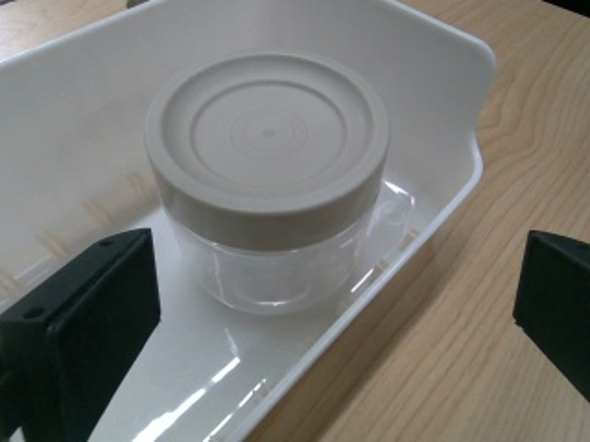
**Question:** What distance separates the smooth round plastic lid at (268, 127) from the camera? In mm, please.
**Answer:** approx. 134mm

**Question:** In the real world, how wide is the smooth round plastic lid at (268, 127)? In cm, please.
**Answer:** approx. 7.2cm

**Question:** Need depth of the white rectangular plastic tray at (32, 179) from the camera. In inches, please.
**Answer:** approx. 6.6in

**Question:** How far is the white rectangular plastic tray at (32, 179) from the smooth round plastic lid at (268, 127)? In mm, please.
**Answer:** approx. 110mm

